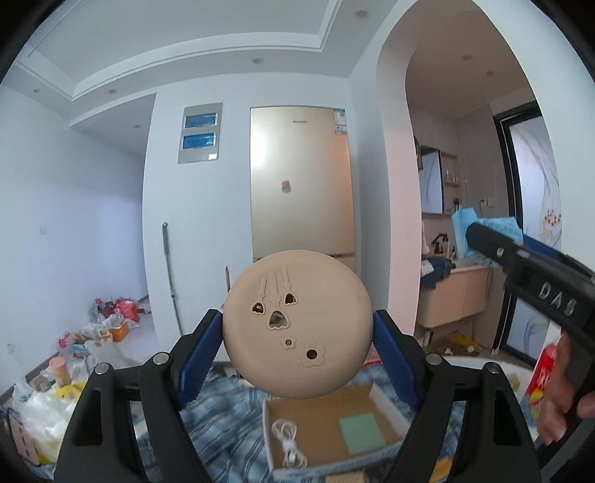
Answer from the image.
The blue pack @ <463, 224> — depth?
approximately 0.135 metres
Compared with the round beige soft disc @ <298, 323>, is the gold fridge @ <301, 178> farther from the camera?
yes
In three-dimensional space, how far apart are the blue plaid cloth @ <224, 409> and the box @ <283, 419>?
approximately 0.130 metres
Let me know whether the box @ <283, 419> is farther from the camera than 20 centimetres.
yes
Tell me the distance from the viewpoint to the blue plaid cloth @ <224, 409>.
approximately 0.373 metres
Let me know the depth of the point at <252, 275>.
approximately 0.120 metres
